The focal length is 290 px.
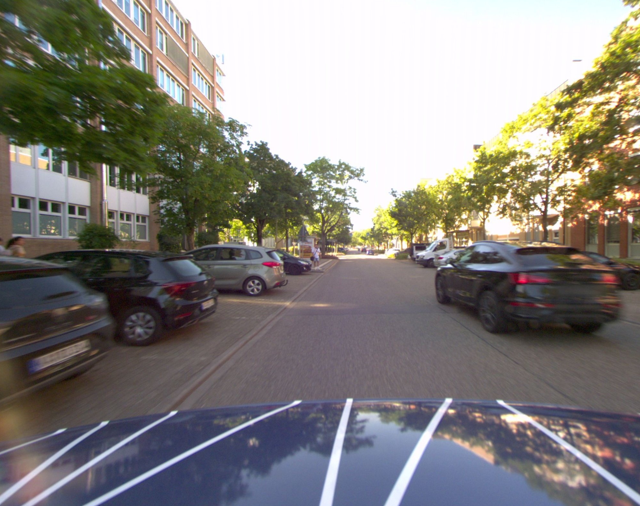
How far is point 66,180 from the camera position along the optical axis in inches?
758

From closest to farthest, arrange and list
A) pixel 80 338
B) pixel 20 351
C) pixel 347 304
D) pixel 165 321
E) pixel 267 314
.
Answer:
1. pixel 20 351
2. pixel 80 338
3. pixel 165 321
4. pixel 267 314
5. pixel 347 304

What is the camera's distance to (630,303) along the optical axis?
315 centimetres

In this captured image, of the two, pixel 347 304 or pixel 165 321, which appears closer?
pixel 165 321

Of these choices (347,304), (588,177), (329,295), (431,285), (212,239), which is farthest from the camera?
(212,239)

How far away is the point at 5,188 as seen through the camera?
15.8 m

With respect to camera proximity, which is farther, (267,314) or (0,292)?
(267,314)

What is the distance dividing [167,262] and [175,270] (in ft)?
0.64

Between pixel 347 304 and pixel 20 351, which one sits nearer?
pixel 20 351

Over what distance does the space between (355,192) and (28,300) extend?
4231cm

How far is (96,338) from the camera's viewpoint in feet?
11.3

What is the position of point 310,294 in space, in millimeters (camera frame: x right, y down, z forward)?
(-254, 1531, 10887)

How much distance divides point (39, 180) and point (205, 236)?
1000 cm

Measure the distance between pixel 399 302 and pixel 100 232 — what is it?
14.0 metres

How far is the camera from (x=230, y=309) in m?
8.22

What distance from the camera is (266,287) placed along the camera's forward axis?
394 inches

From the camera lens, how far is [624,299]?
10.3 ft

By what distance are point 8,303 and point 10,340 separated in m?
0.33

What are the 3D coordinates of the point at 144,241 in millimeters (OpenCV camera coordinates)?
(-14261, -987, 26052)

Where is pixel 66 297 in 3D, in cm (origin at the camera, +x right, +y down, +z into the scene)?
(-257, 46, 332)

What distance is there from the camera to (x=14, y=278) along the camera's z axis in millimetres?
3156

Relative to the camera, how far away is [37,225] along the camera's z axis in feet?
58.0

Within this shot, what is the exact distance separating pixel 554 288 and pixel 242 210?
27.3 metres
